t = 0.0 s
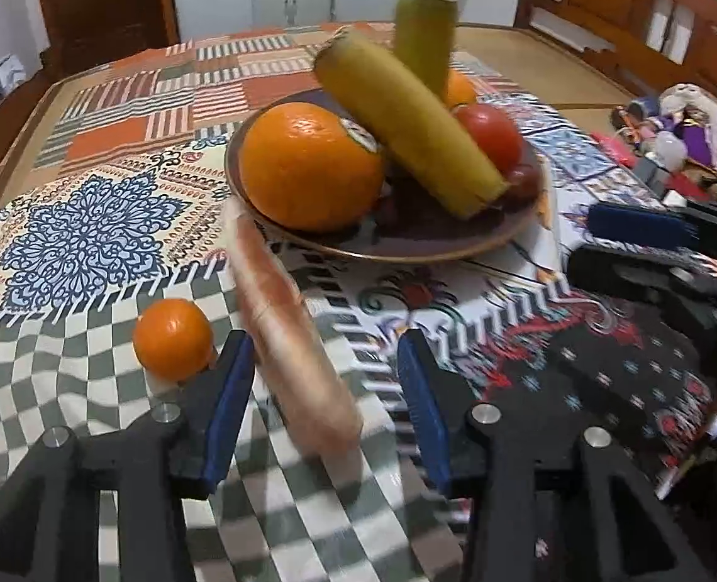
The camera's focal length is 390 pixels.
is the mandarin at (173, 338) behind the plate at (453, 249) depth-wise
no
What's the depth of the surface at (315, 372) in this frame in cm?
12.3 centimeters
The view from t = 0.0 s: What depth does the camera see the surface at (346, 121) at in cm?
15.2 centimeters
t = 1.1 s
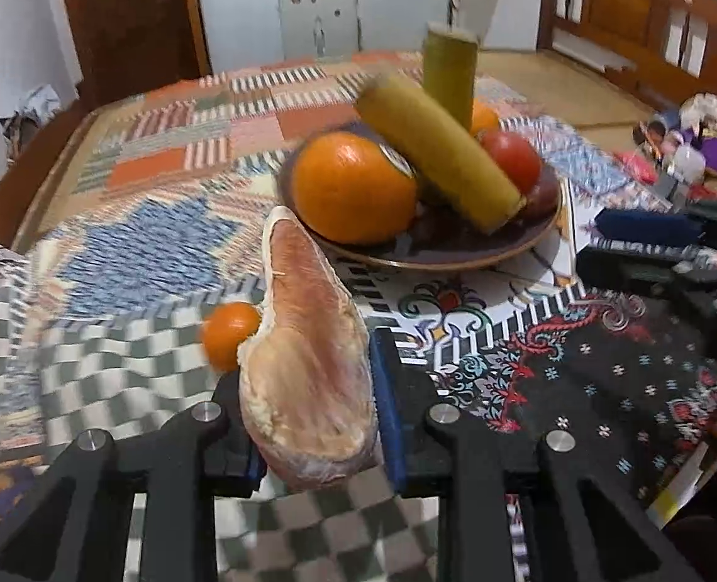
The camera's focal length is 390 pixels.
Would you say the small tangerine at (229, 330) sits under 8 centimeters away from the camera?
no
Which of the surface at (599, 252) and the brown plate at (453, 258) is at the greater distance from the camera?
the brown plate at (453, 258)
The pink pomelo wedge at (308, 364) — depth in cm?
9.2 centimeters
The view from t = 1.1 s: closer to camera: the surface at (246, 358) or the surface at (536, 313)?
the surface at (246, 358)
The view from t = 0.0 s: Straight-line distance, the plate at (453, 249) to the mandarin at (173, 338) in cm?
12.2 centimeters
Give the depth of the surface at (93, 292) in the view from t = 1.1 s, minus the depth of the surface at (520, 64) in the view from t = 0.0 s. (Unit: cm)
-76.6 centimeters
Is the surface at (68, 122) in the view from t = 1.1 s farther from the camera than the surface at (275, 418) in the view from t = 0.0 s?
yes
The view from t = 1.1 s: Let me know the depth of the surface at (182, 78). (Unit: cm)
212.6 centimeters
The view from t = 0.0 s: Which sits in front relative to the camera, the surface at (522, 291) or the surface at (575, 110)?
the surface at (522, 291)
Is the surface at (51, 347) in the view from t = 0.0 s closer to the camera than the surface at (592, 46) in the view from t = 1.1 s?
yes
